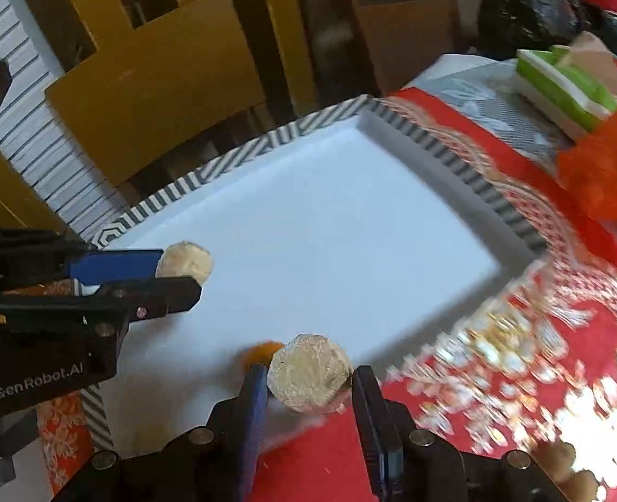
<question>Hey, which is nearer the camera, the spot at pixel (421, 114) or the spot at pixel (363, 304)? Answer in a sentence.</question>
<answer>The nearer one is the spot at pixel (363, 304).</answer>
<question>Can you tell if the spot at pixel (178, 127) is more than 100 cm away from the camera? True or false?</question>
<answer>false</answer>
<question>Depth to the spot at pixel (563, 408), please. Measure in cm. Tell me briefly.</question>
<answer>About 14.8 cm from the camera.</answer>
